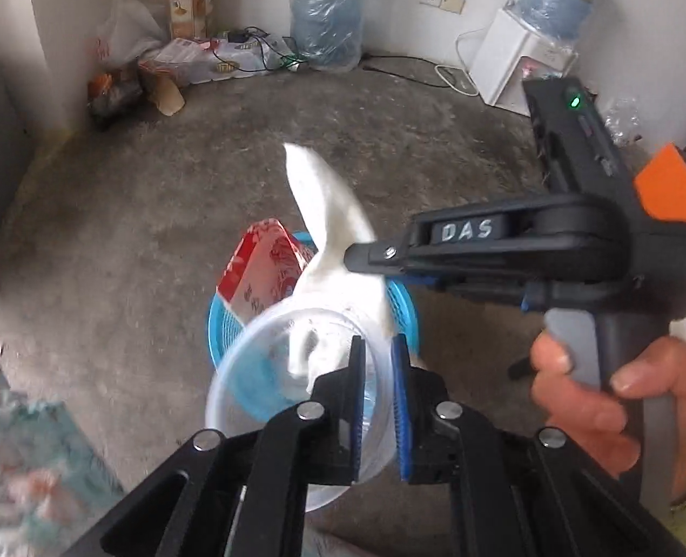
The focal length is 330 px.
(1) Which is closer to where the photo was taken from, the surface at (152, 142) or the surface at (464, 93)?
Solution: the surface at (152, 142)
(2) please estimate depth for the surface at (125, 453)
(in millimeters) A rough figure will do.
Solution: 462 mm
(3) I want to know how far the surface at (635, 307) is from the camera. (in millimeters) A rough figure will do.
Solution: 62 mm
